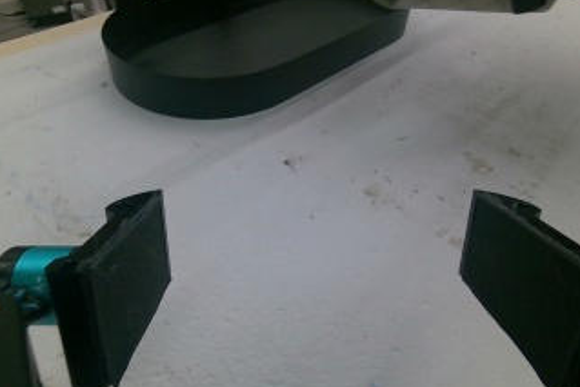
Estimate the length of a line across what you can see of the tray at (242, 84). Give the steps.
Real size ~ 20.6 cm
Edge pixels: (106, 55), (370, 55)
Size in pixels = 370 - 106 = 264 px
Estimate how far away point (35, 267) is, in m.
0.078
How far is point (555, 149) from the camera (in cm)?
25.7
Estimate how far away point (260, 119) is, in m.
0.266
